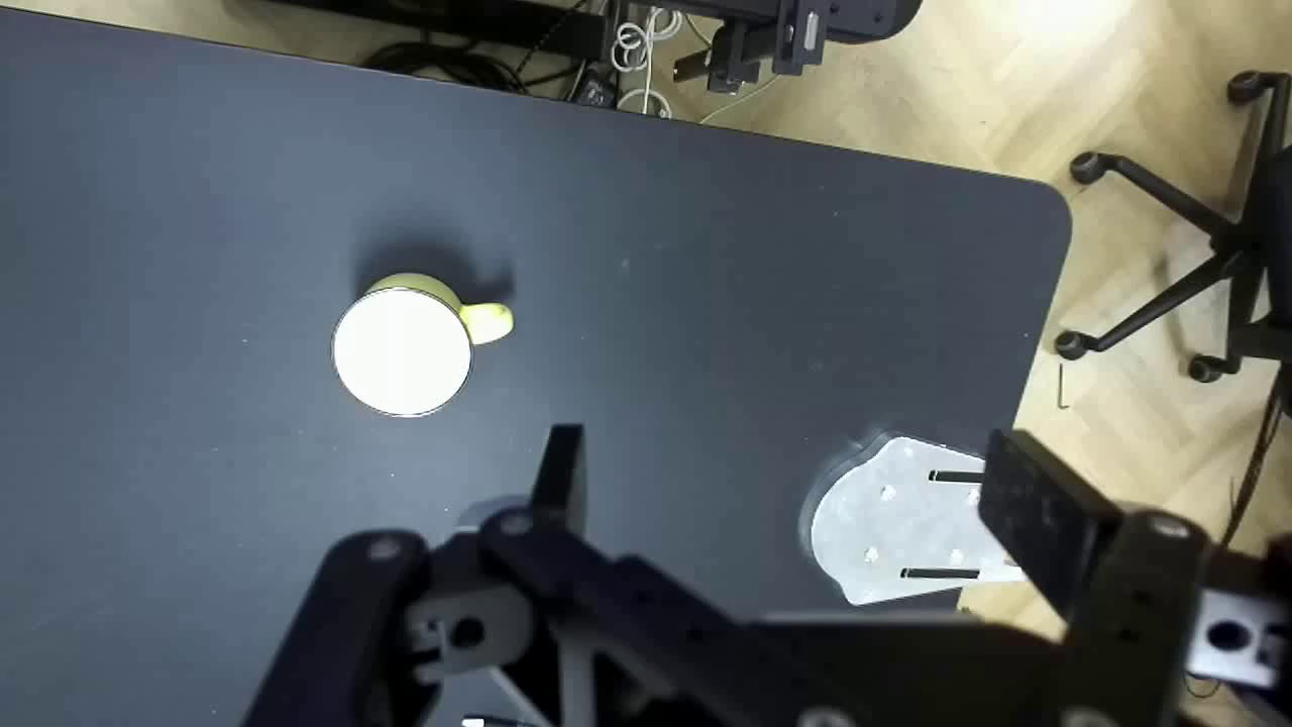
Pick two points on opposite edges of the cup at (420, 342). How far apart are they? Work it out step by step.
Actual size ≈ 9.0 cm
Opposite edges: (364, 295), (465, 381)
Size in pixels = √((465 - 364)² + (381 - 295)²) = 133 px
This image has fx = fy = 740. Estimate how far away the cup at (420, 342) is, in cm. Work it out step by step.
Distance = focal length × actual size / size in pixels = 740 × 9.0 / 133 = 50.1 cm
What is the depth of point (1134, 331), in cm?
153.4
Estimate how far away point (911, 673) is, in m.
0.087
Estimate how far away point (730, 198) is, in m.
0.628
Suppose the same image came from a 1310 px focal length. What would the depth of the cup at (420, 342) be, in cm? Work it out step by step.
Distance = focal length × actual size / size in pixels = 1310 × 9.0 / 133 = 88.6 cm
